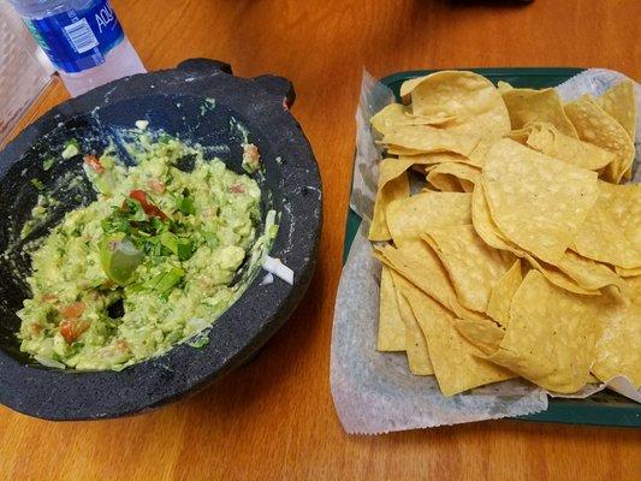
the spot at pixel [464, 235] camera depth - 52.6 centimetres
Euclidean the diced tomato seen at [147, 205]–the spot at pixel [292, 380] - 13.0 centimetres
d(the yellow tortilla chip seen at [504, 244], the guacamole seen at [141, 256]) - 20.6 centimetres
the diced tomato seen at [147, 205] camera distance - 50.8 centimetres
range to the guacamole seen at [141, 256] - 49.7 centimetres
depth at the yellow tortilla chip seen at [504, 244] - 51.1 centimetres
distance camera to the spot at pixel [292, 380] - 51.1 centimetres
